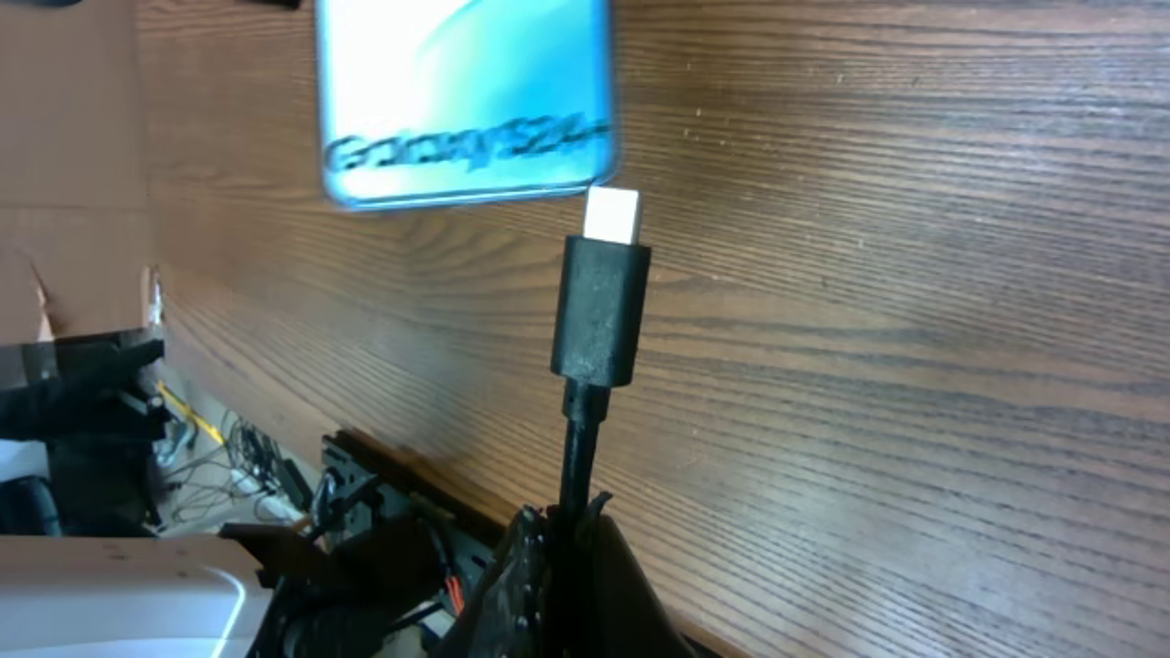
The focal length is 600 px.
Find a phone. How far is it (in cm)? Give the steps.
Position in the image: (468, 81)
Edges: (320, 106), (614, 95)
Apparent size = sqrt((614 - 320)^2 + (106 - 95)^2) = 294 px
Real size: about 7.4 cm
Depth = focal length * real size / apparent size = 600 * 7.4 / 294 = 15.1 cm
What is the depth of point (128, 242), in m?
0.72
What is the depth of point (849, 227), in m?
0.26
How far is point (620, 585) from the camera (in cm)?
6.8
